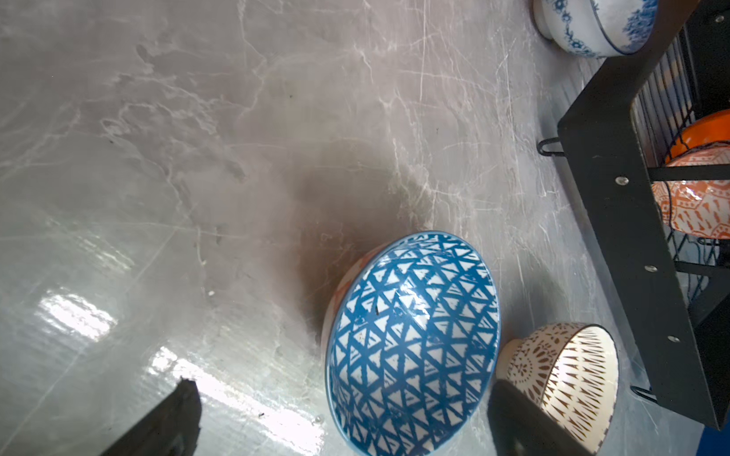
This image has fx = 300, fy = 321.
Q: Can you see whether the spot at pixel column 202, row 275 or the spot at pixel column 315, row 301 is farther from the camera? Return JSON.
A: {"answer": "spot at pixel column 315, row 301"}
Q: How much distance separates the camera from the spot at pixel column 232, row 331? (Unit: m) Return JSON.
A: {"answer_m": 0.166}
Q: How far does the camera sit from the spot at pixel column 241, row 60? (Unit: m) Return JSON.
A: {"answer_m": 0.160}
